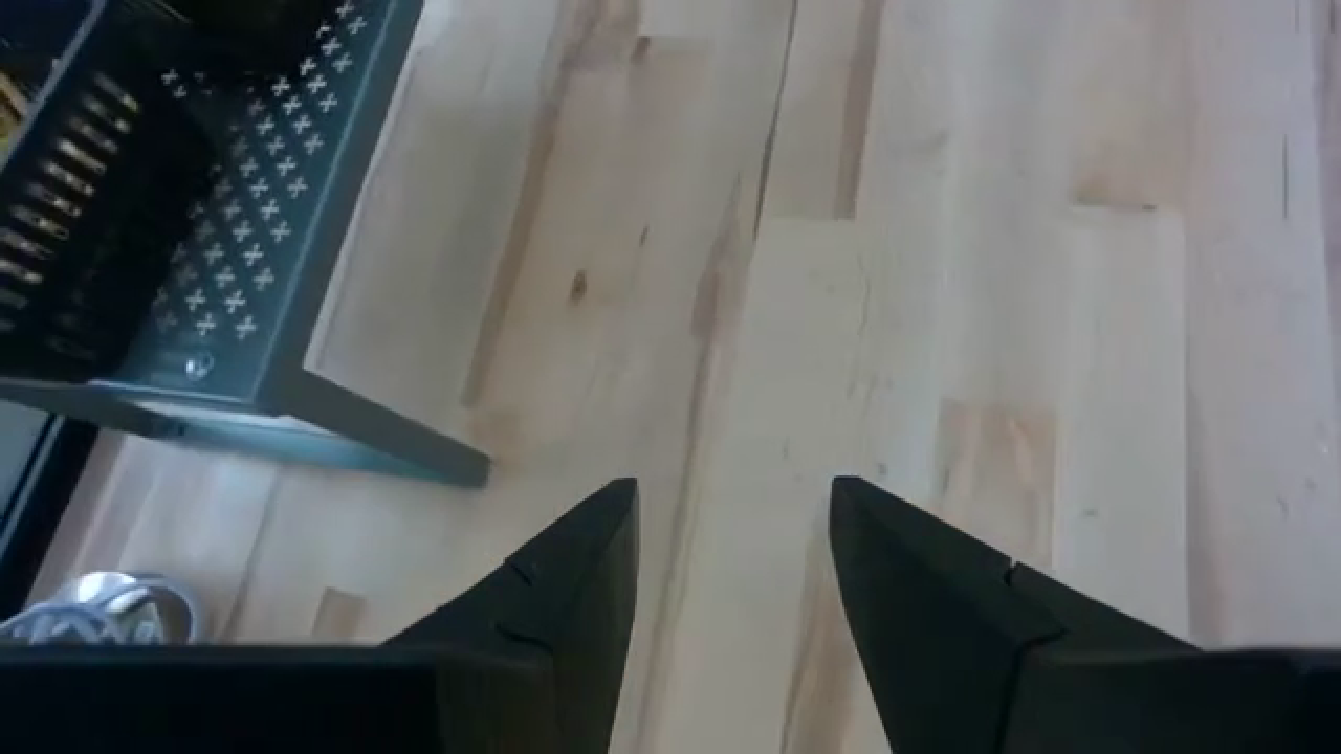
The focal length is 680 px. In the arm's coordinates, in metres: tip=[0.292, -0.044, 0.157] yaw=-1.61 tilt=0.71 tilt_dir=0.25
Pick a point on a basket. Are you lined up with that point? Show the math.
Basket: pixel (105, 168)
Going straight down, the gripper lands at: (806, 566)
Gap right in the image ≈ -0.178 m
Gap up in the image ≈ 0.101 m
Image right, in the arm's axes = (cos(yaw), sin(yaw)) = (cos(-1.61), sin(-1.61)) = (-0.039, -0.999)
Image up, in the arm's axes = (-sin(yaw), cos(yaw)) = (0.999, -0.039)
Move = gap right × image right + gap up × image up = -0.178 × (-0.039, -0.999) + 0.101 × (0.999, -0.039) = (0.108, 0.174) m
Goal = tip + move = (0.292, -0.044) + (0.108, 0.174) = (0.400, 0.130) m
Length of the move = √(0.108² + 0.174²) = 0.205 m
Lined up (within 0.02 m)? 0.205 ≥ 0.02, so no
